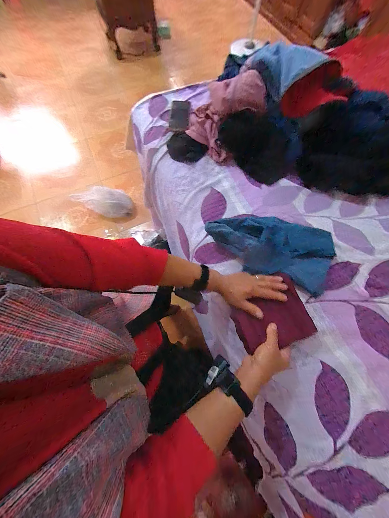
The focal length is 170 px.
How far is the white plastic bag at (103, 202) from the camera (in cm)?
119.5
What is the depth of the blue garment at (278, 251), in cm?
47.8
